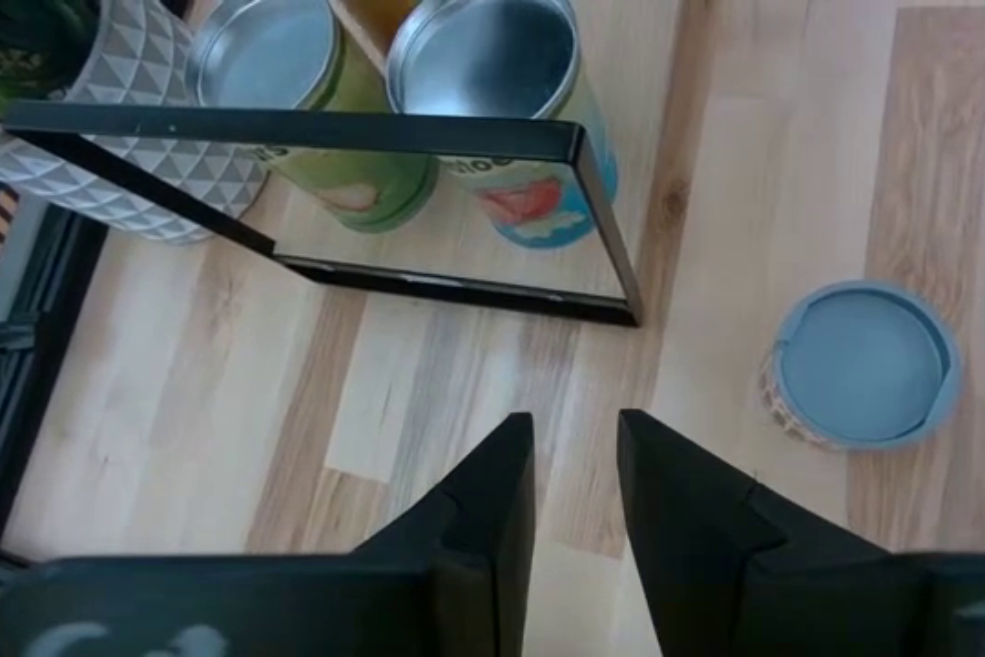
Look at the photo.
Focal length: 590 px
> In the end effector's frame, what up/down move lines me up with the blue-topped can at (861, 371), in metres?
Down by 0.037 m.
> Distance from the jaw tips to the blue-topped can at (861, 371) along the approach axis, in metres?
Around 0.115 m.
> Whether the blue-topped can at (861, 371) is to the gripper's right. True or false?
True.
